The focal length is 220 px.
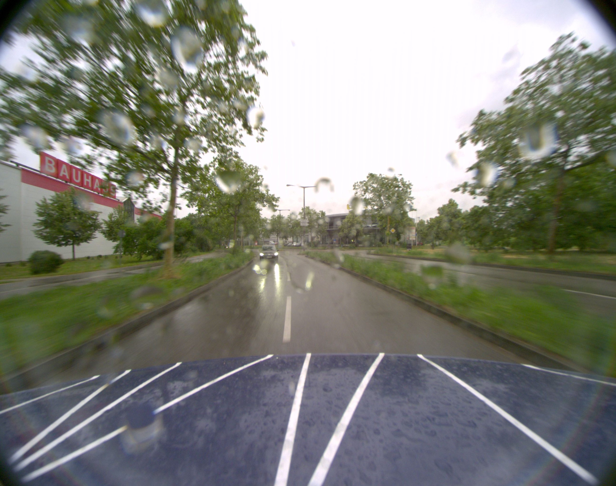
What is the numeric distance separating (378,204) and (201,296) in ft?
80.0

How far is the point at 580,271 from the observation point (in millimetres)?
8678

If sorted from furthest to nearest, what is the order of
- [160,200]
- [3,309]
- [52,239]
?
[52,239]
[160,200]
[3,309]

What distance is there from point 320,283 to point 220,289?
158 inches

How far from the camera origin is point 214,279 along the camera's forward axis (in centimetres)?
989

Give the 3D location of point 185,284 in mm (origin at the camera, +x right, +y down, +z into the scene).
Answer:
(-4514, 1431, 7902)

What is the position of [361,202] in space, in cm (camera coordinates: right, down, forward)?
(636, -525, 2625)

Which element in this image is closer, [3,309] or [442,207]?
[3,309]

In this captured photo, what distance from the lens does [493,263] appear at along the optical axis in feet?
40.2

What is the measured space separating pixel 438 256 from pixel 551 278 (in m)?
8.66

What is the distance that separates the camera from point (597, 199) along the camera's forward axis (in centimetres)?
1727

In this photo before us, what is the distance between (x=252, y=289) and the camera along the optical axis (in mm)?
8309

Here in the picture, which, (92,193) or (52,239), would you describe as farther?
(92,193)

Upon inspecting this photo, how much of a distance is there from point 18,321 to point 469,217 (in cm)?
3327

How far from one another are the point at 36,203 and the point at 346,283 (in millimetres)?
32202

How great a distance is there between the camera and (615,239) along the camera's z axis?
737 inches

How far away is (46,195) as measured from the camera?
902 inches

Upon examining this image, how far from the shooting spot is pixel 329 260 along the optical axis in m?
15.2

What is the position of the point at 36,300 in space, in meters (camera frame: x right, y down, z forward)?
(-6.98, 1.41, 5.53)

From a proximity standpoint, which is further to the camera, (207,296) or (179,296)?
(207,296)

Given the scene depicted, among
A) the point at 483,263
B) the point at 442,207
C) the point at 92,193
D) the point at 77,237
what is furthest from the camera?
the point at 442,207

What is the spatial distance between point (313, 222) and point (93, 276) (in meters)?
53.2

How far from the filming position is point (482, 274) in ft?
33.5
